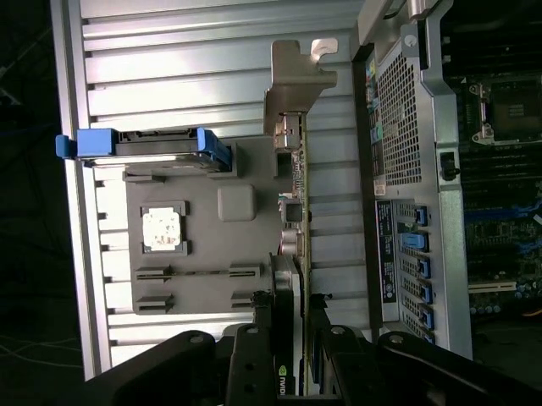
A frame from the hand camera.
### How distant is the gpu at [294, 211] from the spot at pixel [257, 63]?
~30.4cm

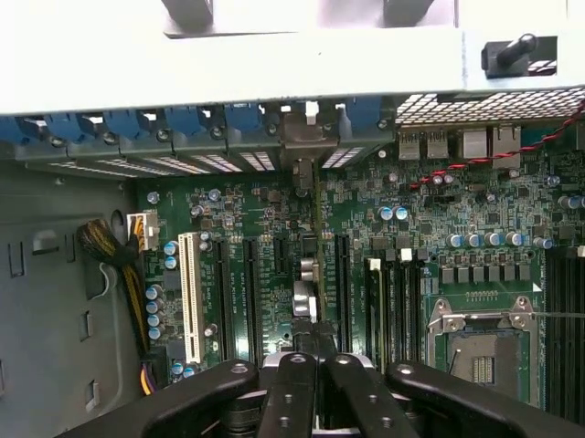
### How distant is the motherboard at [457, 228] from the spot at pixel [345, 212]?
~7.7cm

